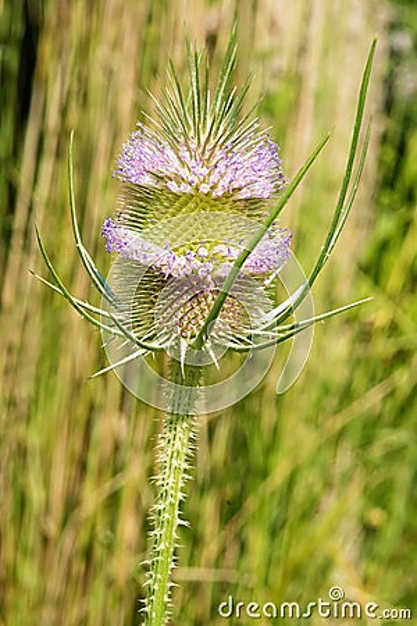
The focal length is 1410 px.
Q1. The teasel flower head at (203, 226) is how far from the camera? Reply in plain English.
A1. 357mm, roughly.

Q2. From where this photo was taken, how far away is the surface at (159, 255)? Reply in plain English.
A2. Maybe 343mm.

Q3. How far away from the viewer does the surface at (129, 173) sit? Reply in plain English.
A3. Roughly 357mm.

